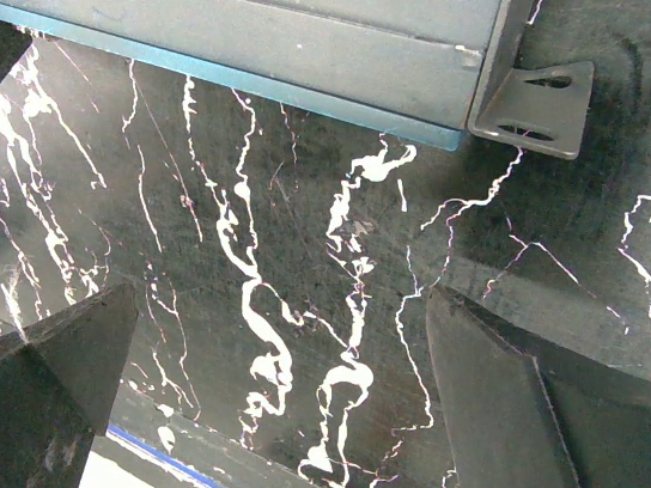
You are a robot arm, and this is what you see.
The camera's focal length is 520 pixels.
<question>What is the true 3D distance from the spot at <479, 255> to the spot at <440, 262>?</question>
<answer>1.3 cm.</answer>
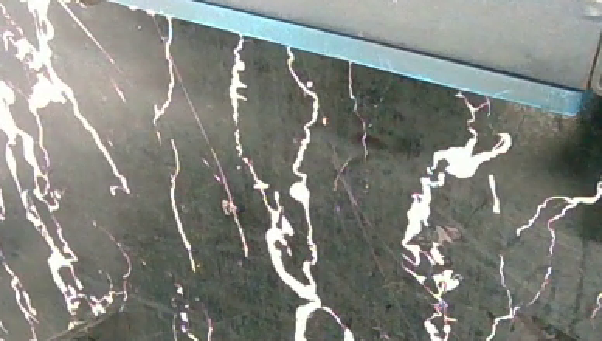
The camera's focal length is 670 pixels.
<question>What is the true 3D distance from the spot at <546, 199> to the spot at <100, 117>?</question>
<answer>16.1 cm.</answer>
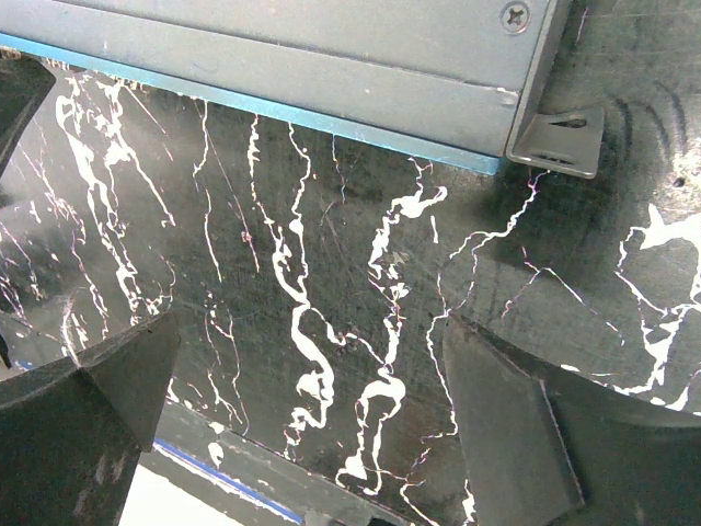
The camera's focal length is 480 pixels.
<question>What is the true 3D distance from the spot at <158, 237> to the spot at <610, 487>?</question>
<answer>24.9 cm.</answer>
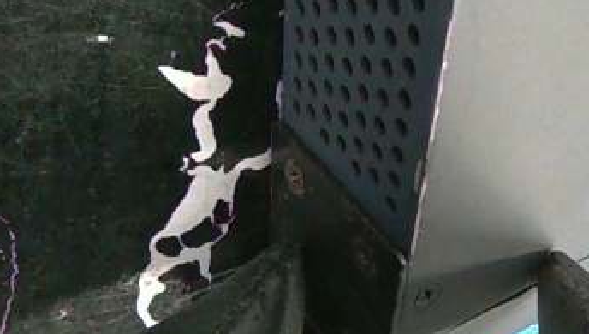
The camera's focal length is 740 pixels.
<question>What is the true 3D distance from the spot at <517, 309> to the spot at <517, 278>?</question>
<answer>1.0 cm.</answer>
